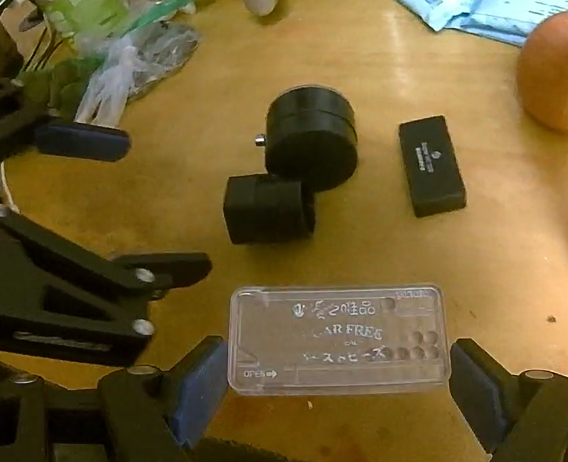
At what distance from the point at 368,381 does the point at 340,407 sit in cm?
13.4

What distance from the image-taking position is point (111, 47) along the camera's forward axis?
19.71 inches

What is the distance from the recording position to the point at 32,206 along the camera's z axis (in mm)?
456

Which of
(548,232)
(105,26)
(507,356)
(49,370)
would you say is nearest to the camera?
(507,356)

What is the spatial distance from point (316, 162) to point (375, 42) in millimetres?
166

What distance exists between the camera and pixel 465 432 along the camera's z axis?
230mm

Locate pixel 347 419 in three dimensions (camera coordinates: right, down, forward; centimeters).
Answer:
(3.0, 9.3, 25.5)

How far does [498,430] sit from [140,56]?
0.49m

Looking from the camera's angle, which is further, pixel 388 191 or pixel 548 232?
pixel 388 191

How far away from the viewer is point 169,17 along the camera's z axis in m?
0.57

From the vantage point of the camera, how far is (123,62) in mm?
493

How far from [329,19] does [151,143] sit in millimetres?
198

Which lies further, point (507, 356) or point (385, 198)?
point (385, 198)

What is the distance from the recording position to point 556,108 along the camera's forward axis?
0.935ft

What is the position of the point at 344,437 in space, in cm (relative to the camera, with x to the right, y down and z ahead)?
(2.8, 10.1, 25.0)

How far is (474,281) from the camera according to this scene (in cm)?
27.4

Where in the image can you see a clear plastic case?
(337,341)

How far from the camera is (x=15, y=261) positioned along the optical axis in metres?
0.17
